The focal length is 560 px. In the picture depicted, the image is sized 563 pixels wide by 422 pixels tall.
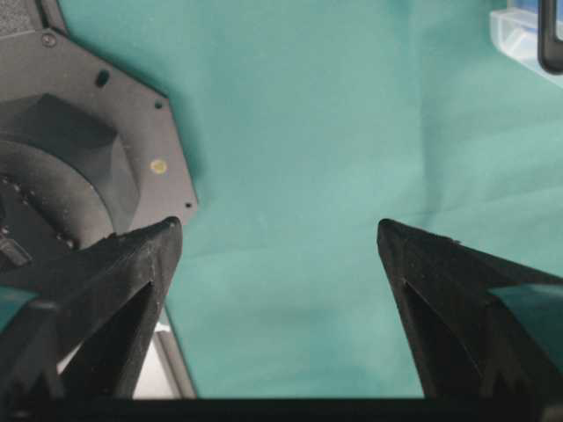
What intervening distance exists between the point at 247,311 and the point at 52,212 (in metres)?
0.212

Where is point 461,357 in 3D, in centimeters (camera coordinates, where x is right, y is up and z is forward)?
(4.3, -3.4, 12.6)

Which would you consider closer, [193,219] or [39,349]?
[39,349]

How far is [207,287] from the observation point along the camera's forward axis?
0.482m

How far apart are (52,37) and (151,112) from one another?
7.8cm

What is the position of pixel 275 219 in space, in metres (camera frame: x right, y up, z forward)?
(0.003, -0.010, 0.455)

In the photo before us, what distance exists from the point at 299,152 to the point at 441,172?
0.116 meters

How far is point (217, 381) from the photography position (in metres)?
0.534

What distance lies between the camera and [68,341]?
94 mm

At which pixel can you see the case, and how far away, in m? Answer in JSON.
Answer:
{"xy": [524, 34], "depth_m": 0.350}

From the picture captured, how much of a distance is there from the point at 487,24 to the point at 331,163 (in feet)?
0.488

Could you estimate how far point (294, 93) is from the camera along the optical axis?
406 millimetres

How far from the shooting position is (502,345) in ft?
0.292

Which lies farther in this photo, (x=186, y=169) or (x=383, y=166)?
(x=383, y=166)

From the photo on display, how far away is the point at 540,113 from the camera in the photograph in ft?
1.412

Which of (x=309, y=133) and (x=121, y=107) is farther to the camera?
(x=309, y=133)

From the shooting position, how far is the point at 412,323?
13.7 centimetres

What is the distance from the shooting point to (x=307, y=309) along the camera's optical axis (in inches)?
19.72
